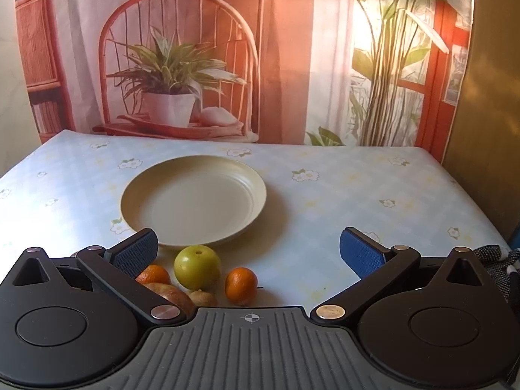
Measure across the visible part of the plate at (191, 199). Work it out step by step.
Real size ≈ 19.1 cm
Opposite edges: (120, 210), (266, 192)
Size in the image = √((266 − 120)² + (210 − 192)²) = 147 px
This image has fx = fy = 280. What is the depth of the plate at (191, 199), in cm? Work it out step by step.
Depth = focal length × real size ÷ size in the image = 280 × 19.1 ÷ 147 = 36.4 cm
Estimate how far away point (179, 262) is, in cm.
25.0
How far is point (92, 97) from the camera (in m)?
0.663
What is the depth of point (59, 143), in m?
0.559
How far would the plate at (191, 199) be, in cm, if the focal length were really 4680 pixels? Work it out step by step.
Depth = focal length × real size ÷ size in the image = 4680 × 19.1 ÷ 147 = 608.1 cm
